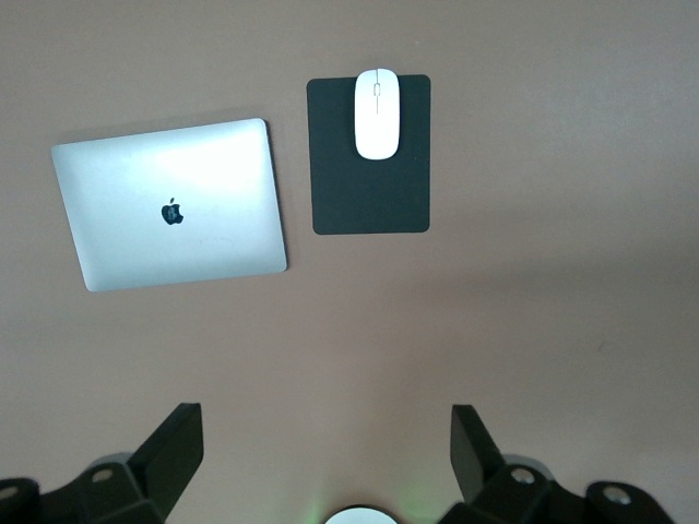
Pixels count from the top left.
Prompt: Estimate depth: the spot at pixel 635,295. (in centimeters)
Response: Roughly 61.3 cm.

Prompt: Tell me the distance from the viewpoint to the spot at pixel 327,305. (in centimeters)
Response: Maybe 62.9 cm.

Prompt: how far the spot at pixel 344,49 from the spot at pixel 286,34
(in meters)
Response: Roughly 0.078 m.

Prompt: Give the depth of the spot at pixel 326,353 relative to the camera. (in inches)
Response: 25.4 in.

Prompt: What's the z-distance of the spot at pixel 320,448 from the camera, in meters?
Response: Around 0.683 m.

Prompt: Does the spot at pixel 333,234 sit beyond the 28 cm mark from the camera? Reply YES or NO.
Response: YES

